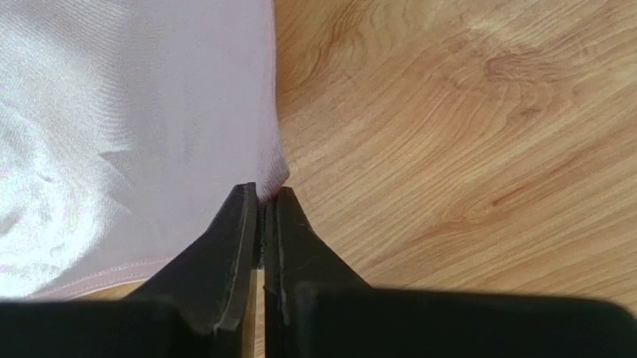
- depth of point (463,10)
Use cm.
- Approximately 16.9 cm
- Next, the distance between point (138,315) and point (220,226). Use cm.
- Approximately 7.7 cm
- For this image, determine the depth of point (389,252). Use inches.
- Approximately 8.7 in
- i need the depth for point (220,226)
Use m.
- Approximately 0.111 m
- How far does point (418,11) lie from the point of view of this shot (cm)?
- Approximately 17.1 cm
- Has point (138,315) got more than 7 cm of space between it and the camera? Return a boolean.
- False
